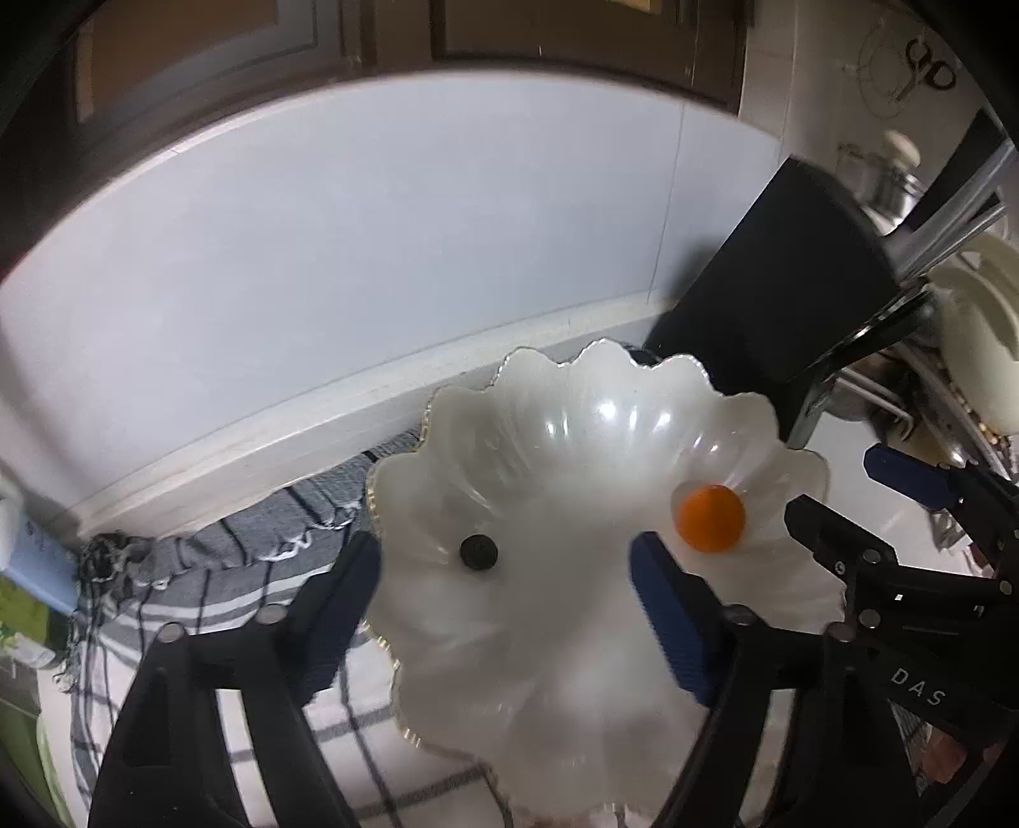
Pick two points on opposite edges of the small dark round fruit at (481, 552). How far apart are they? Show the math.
True size ≈ 2.3 cm
Edges: (458, 552), (498, 552)
Size in the image = 498 - 458 = 40 px
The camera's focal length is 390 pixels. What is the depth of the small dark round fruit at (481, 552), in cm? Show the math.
Depth = focal length × true size / size in the image = 390 × 2.3 / 40 = 22.4 cm
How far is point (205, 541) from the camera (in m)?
0.222
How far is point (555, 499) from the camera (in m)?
0.257
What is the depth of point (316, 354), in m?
0.232
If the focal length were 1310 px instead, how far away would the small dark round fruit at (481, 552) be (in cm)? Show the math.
Depth = focal length × true size / size in the image = 1310 × 2.3 / 40 = 75.3 cm
